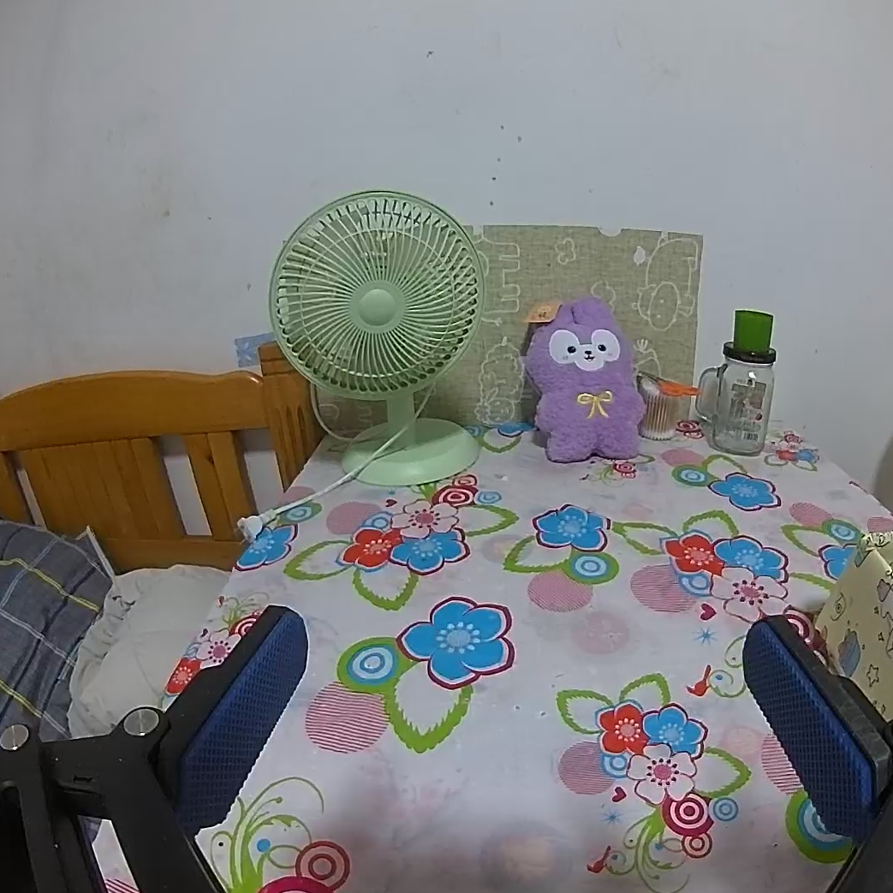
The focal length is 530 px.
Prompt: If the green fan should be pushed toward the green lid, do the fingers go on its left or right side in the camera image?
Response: left

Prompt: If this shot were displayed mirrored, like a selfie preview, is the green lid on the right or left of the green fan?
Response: left

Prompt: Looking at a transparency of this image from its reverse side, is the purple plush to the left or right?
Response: left

